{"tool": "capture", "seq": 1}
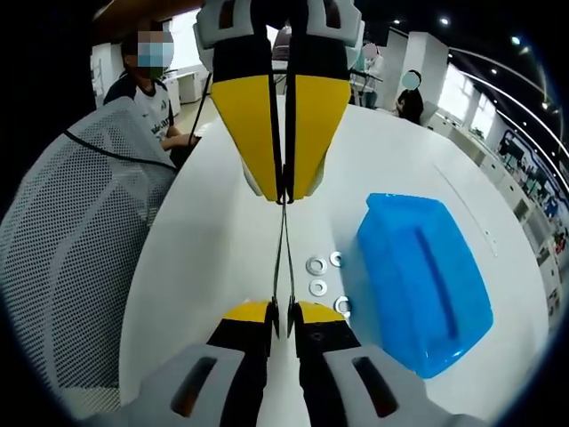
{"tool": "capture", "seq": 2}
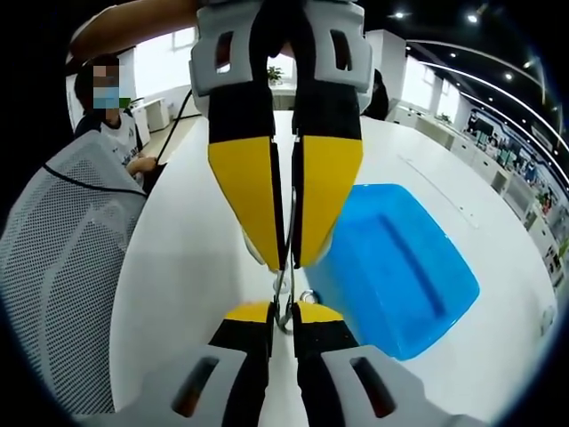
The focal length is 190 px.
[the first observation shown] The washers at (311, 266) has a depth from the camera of 0.171 meters.
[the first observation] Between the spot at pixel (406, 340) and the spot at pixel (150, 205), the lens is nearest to the spot at pixel (406, 340).
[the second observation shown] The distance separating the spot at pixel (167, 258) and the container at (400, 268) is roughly 0.254 meters.
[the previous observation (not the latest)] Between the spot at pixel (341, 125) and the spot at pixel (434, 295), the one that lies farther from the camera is the spot at pixel (341, 125).
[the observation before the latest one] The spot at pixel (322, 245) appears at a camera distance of 0.187 meters.
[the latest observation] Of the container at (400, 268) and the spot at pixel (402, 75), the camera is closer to the container at (400, 268).
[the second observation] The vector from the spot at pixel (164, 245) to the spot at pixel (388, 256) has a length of 0.256 meters.
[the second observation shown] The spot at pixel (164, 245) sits 0.182 meters from the camera.
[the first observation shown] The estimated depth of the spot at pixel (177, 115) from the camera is 2.609 meters.
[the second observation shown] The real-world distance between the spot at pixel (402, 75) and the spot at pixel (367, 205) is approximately 5.019 meters.
